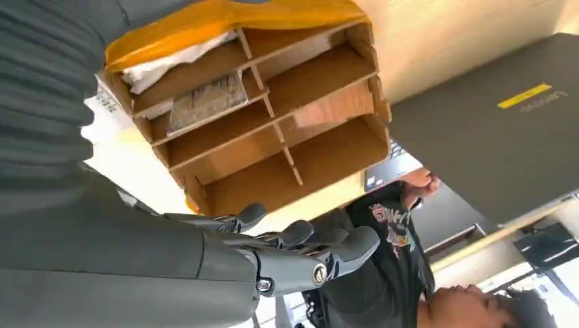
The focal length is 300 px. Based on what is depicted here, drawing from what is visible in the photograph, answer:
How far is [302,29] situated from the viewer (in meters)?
0.230

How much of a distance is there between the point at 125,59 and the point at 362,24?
182 millimetres

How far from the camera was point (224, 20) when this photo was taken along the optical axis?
20.7 centimetres

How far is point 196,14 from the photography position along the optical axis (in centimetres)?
20.8

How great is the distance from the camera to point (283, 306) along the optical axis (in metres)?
3.523

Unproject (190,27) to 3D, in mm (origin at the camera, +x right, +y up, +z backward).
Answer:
(-70, 97, -206)

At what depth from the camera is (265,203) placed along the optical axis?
11.74 inches

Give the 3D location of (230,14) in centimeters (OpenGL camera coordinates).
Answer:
(-4.2, 10.8, -20.8)

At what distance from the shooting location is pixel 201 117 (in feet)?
0.607

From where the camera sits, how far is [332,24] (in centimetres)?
22.9

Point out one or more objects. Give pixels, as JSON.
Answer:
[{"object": "card", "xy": [206, 100]}]

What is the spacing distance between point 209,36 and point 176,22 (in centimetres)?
2.4

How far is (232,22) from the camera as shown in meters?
0.211
